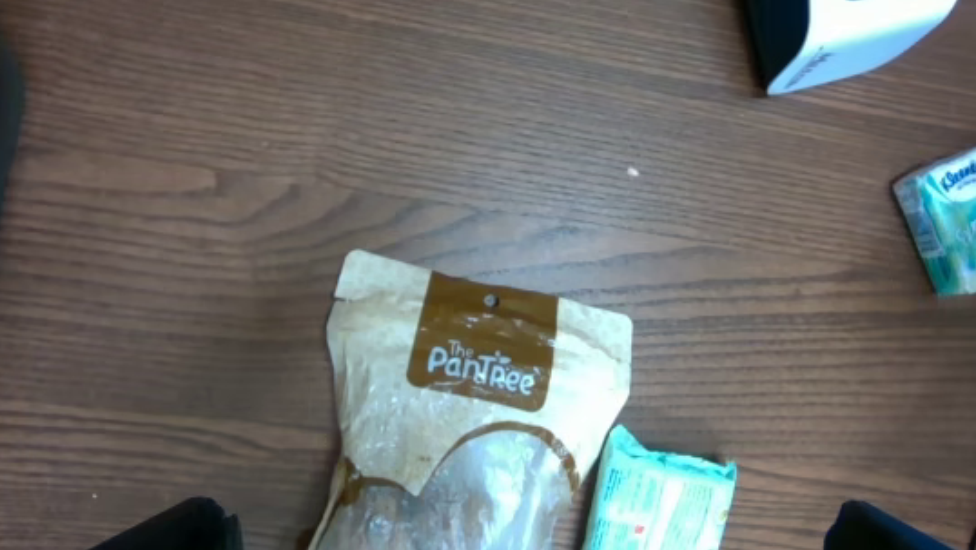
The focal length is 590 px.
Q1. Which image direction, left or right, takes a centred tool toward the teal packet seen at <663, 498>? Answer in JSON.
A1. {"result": "right"}

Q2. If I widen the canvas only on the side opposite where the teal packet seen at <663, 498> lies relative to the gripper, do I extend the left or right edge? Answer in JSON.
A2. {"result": "left"}

